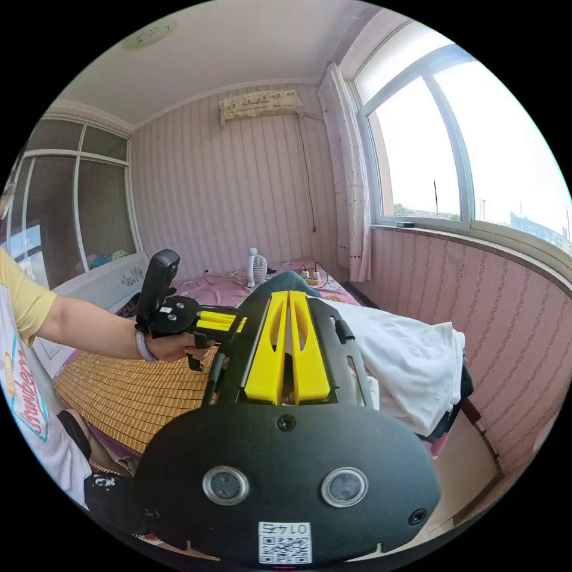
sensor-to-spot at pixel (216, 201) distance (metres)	1.83
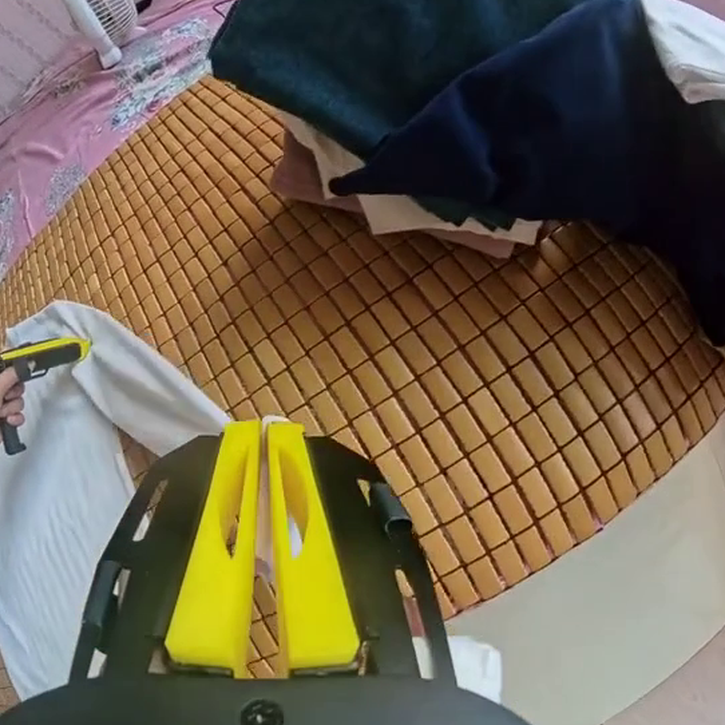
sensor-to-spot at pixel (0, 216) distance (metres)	0.63
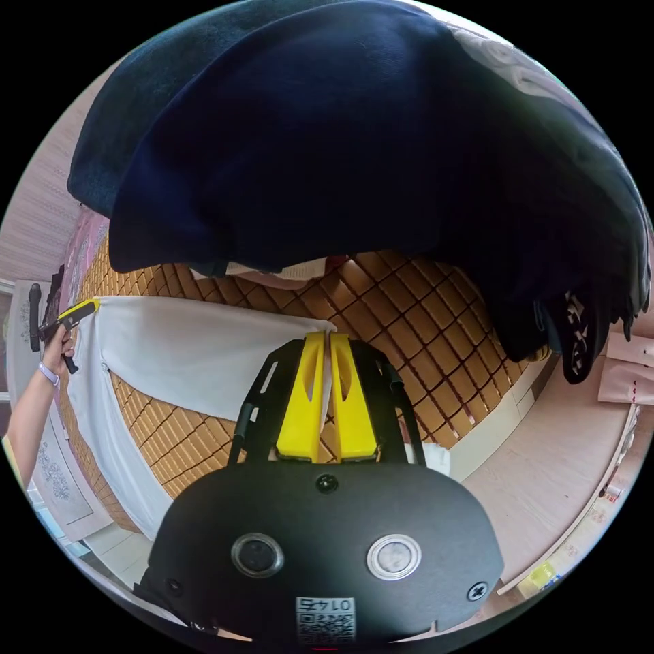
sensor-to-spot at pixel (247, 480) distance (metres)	0.04
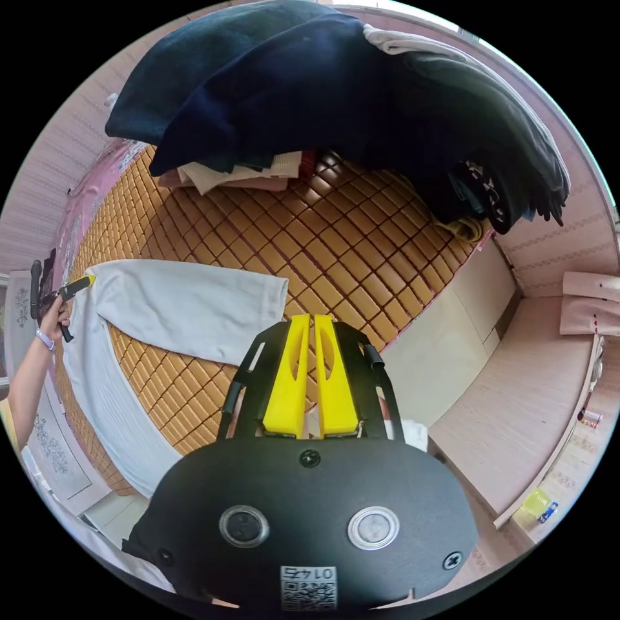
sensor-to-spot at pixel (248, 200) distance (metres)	0.24
